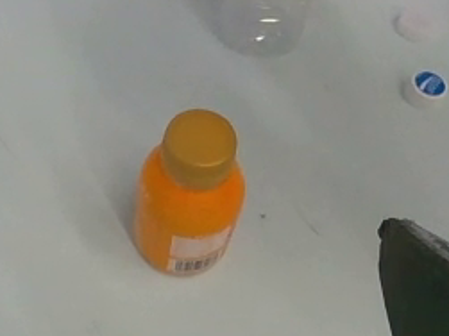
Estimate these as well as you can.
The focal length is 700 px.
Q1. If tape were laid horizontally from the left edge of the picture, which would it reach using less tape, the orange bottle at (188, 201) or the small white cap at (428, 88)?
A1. The orange bottle.

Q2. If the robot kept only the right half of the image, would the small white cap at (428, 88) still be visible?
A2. Yes.

